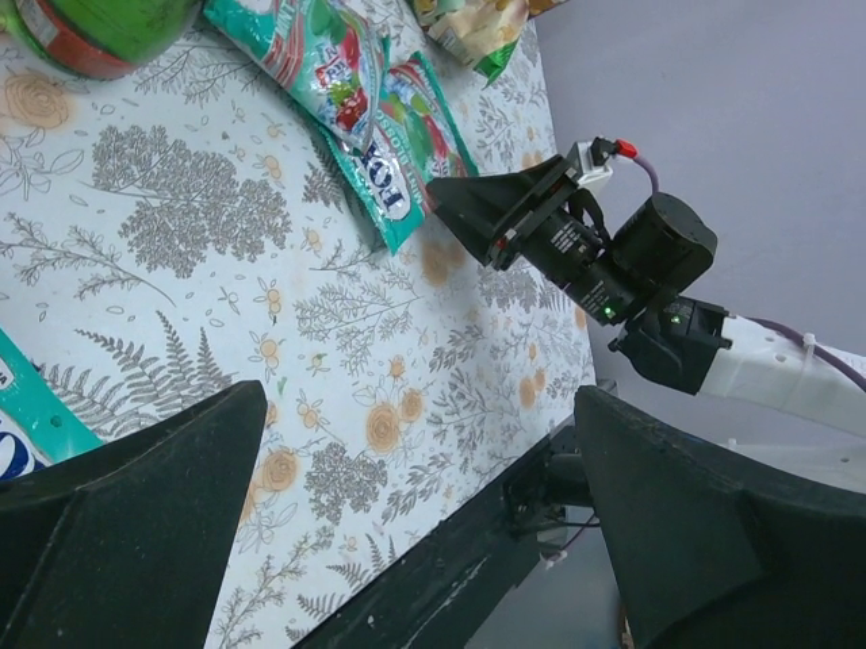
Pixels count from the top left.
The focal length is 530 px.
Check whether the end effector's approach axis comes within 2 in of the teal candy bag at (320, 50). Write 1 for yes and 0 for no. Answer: 0
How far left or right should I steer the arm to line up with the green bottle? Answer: left by 6.0 in
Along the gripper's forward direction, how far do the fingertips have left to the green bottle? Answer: 7.1 in
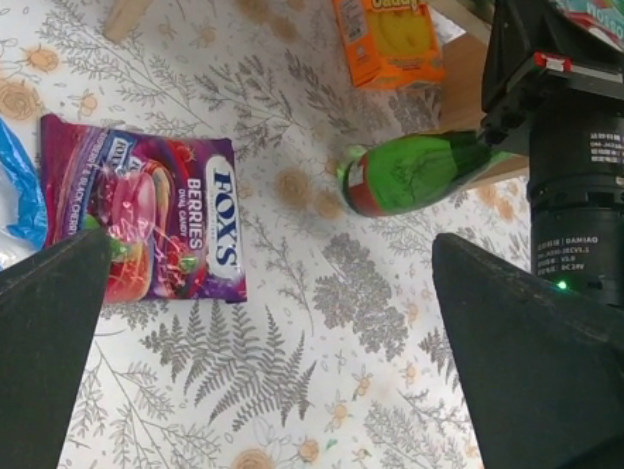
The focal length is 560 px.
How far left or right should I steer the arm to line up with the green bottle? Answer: right by 4.7 in
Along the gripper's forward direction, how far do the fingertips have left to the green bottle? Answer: 8.7 in
